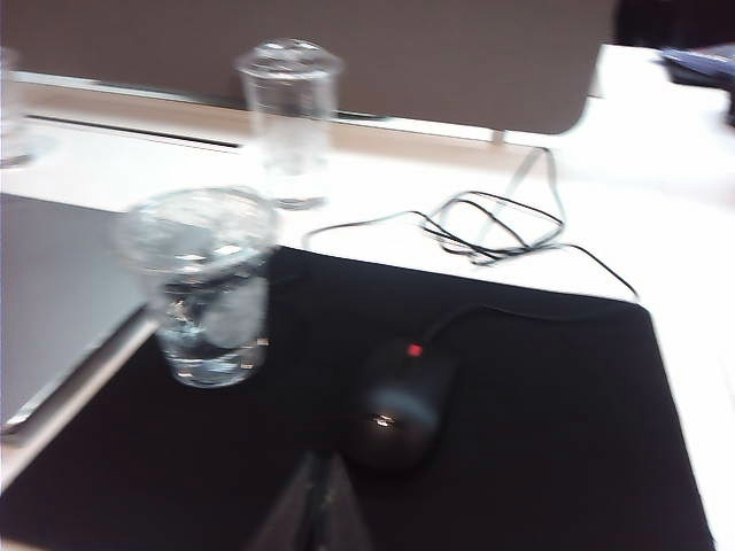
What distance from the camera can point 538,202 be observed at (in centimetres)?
57.6

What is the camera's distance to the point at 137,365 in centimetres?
35.5

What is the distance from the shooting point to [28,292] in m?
0.395

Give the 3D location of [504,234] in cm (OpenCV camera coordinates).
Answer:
(13.0, -3.9, 51.8)

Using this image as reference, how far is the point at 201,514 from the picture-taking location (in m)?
0.269

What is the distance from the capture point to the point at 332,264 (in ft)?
1.510

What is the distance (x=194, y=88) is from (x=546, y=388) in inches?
27.63

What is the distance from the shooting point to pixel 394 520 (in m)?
0.269

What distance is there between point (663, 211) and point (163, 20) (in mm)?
707

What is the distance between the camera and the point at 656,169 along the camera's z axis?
25.87 inches

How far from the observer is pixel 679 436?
316 mm

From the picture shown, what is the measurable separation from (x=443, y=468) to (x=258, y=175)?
0.436m

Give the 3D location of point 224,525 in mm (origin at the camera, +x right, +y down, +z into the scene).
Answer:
(-75, 127, 265)

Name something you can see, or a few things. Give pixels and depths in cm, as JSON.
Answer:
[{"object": "coffee cup", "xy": [206, 287], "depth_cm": 28.4}]

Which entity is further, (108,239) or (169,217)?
(108,239)

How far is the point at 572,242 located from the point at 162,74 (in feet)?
2.163

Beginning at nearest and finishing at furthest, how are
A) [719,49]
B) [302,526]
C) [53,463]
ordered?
[302,526] → [53,463] → [719,49]

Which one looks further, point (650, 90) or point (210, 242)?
point (650, 90)
